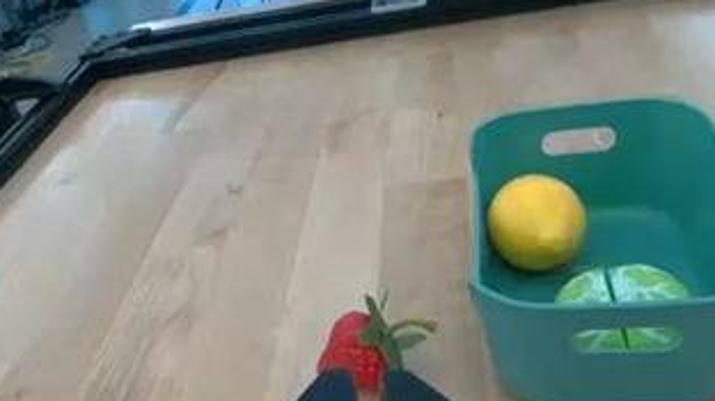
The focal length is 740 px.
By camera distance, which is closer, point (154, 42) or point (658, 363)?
point (658, 363)

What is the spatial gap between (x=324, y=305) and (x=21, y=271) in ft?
0.669

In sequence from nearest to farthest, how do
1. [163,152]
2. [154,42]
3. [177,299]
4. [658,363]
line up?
[658,363] < [177,299] < [163,152] < [154,42]

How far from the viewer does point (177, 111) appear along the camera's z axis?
0.615 meters

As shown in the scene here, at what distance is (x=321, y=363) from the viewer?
30.8cm

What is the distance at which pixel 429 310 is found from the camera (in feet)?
1.122

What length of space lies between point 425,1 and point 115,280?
400 mm

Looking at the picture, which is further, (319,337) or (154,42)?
(154,42)

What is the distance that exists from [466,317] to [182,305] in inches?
5.76

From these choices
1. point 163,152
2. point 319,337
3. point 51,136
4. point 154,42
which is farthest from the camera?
point 154,42

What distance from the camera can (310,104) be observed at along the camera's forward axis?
57.9cm

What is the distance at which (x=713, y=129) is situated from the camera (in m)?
0.328

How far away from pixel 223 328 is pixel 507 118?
170 millimetres

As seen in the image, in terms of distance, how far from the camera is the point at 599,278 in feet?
0.921

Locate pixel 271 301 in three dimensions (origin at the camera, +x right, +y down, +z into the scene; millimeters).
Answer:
(-44, 51, 369)

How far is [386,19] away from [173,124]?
216mm

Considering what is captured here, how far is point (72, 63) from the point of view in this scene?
724 mm

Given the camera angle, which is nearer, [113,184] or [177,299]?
[177,299]

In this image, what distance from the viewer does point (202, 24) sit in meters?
0.756

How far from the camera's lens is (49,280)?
420 mm

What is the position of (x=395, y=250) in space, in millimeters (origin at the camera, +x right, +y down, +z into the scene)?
(19, 27, 388)

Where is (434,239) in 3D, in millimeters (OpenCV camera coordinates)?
(39, 21, 393)

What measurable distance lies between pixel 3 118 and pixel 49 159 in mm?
118
